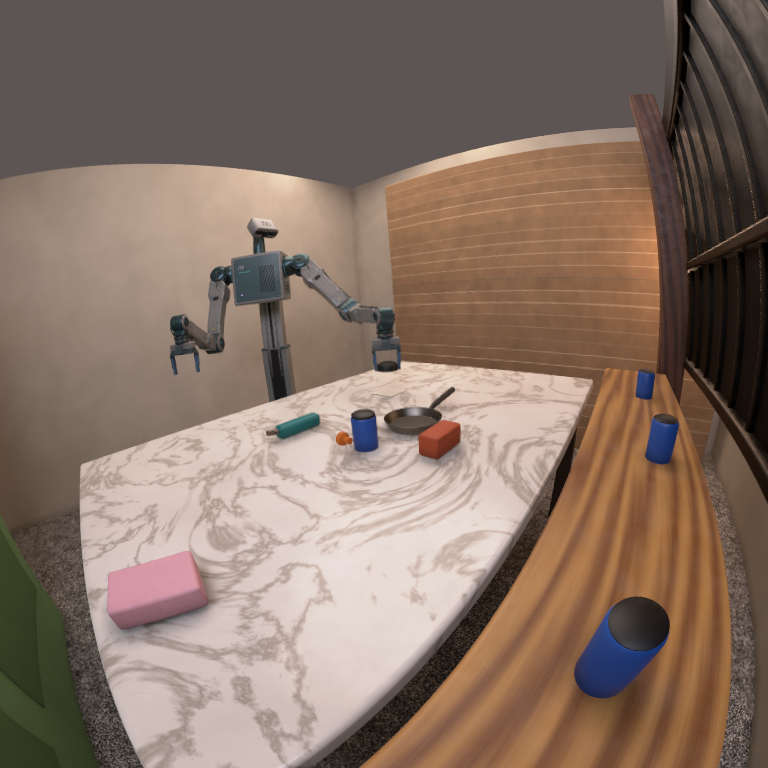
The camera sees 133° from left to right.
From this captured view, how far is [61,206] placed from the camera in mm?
1281

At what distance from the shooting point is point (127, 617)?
279 millimetres

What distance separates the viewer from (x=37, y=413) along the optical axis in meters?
1.377

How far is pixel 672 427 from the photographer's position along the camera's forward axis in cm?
50.2

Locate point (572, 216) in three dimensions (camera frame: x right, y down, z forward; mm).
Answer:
(1298, -1153, 1824)

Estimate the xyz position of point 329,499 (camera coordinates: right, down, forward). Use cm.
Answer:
(-11.3, 23.9, 65.1)

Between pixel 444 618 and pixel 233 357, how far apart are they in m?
2.688

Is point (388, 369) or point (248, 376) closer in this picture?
point (388, 369)

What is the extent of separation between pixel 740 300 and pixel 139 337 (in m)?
3.100

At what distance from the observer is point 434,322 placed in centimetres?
280.2

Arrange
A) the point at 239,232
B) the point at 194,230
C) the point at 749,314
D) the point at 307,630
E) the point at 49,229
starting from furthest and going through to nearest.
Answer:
the point at 239,232, the point at 194,230, the point at 49,229, the point at 749,314, the point at 307,630

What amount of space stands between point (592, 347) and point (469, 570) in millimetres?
2107

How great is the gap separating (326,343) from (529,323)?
79.09 inches

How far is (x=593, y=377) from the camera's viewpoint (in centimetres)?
202.1

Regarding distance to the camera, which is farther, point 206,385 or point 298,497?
point 206,385

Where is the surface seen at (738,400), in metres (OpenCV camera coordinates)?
(0.922, 0.043, 0.504)

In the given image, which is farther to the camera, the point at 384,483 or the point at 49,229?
the point at 49,229

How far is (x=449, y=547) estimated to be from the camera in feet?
1.590

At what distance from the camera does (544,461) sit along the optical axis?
712 mm

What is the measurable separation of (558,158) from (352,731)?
2.794 m

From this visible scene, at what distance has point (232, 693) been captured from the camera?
0.230m

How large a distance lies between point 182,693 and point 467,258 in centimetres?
276.4

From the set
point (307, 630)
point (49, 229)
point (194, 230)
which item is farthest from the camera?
point (194, 230)
